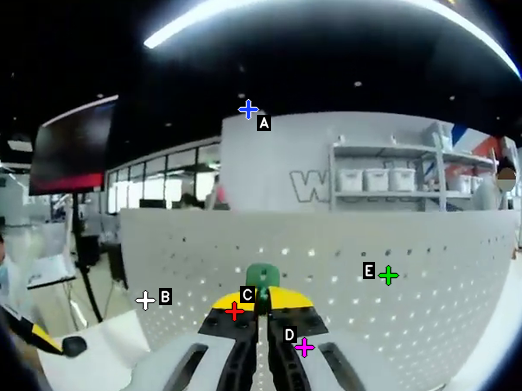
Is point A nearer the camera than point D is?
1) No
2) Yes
1)

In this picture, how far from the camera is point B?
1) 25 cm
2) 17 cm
1)

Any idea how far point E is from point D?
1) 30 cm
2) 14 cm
2)

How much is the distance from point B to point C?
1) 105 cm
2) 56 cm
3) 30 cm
3)

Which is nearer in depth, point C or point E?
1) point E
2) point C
2)

